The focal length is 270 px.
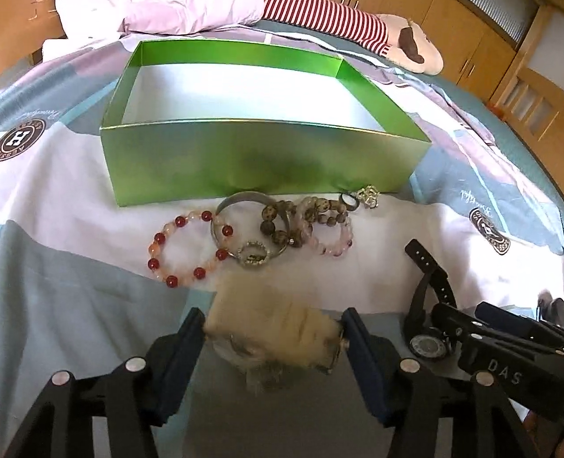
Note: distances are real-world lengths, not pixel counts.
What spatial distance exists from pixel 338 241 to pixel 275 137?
9.5cm

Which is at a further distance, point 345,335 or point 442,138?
point 442,138

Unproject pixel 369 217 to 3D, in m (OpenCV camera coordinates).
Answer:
(0.081, -0.012, 0.243)

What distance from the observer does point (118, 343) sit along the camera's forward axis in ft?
0.413

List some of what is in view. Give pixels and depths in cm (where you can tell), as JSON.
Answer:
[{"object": "dark ring", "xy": [348, 202]}, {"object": "green box", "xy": [264, 160], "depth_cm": 19.2}, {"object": "black watch", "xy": [426, 311]}, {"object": "metal bangle", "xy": [247, 222]}, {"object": "bedsheet", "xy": [51, 227], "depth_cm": 15.2}, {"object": "pink bead bracelet", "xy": [332, 235]}]

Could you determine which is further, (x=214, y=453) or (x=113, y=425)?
(x=214, y=453)

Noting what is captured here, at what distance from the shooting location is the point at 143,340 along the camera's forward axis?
0.132 metres

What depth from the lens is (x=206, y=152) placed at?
0.557 ft

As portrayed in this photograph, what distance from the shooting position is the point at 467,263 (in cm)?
24.1

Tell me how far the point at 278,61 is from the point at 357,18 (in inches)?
31.65

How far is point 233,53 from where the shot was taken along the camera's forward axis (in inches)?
11.30

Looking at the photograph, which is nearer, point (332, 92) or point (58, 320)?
point (58, 320)

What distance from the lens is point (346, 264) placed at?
203 mm

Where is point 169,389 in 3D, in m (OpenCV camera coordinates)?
(-0.033, 0.047, 0.065)

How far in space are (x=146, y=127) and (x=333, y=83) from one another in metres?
0.310

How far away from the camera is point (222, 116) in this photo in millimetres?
284

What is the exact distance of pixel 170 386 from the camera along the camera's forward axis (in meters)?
0.066

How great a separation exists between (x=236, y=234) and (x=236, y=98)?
0.683ft
